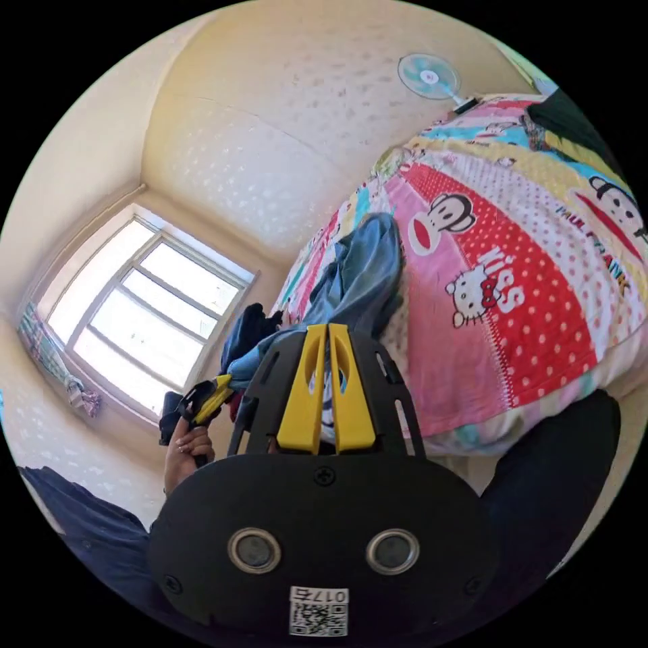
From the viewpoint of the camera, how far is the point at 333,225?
1.183 meters

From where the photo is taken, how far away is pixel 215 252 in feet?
5.858

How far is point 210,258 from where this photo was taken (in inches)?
73.43

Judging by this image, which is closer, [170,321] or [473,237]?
[473,237]

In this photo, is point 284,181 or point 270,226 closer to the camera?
point 284,181

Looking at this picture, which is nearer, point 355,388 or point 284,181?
point 355,388

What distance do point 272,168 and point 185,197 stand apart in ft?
3.917

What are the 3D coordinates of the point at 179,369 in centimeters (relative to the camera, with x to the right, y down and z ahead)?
(-132.2, 36.4, 143.0)

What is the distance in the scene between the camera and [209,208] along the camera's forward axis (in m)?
1.654

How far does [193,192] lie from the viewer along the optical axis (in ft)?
4.849

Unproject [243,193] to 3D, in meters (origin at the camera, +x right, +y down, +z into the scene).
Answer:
(-0.788, -1.351, 1.485)

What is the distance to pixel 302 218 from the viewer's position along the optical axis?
5.364 ft

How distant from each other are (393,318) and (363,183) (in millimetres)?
1457

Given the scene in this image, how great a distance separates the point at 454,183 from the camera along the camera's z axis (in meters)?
0.310

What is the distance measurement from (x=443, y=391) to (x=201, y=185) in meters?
2.484

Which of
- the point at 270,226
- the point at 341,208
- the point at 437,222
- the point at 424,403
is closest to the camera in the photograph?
the point at 424,403

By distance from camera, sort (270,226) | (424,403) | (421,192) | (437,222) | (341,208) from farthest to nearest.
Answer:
(270,226), (341,208), (421,192), (437,222), (424,403)

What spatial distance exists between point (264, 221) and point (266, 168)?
564 millimetres

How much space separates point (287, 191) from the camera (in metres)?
1.430

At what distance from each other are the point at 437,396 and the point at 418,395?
0.024m

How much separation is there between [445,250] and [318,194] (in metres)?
1.575

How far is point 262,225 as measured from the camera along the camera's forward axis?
177.1cm

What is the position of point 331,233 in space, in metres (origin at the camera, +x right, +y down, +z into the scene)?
(0.055, -0.591, 1.075)
